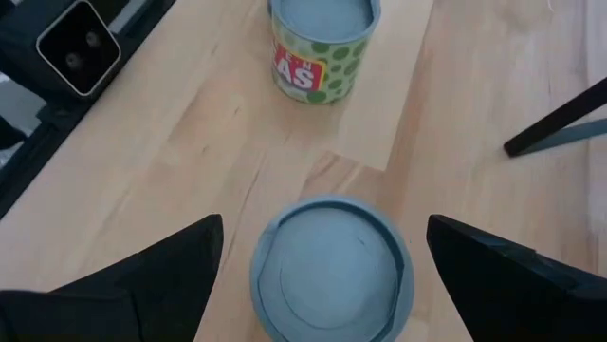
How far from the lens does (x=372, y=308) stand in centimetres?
12.2

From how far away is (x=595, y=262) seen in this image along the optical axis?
190mm

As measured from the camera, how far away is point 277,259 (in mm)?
127

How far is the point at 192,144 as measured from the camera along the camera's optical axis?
200mm

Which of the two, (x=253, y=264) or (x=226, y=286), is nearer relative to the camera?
(x=253, y=264)

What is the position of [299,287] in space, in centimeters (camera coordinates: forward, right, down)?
(12.5, -0.1, 4.7)

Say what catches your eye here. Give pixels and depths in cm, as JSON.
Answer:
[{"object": "tomato can", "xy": [330, 268], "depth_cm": 13.0}]

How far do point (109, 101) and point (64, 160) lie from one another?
0.048 m

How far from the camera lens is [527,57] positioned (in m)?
0.255

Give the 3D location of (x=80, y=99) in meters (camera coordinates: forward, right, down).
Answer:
(0.189, -0.138, -0.046)

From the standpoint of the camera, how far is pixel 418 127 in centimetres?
21.7

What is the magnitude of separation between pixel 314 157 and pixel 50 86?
16.1 cm

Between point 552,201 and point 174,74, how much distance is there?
0.275m

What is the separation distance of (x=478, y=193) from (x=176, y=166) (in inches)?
7.76

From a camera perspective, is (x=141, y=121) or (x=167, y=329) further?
(x=141, y=121)

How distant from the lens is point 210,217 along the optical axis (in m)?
0.102

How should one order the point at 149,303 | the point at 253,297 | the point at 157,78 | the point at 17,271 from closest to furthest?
the point at 149,303 < the point at 253,297 < the point at 17,271 < the point at 157,78

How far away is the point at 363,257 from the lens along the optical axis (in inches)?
5.18
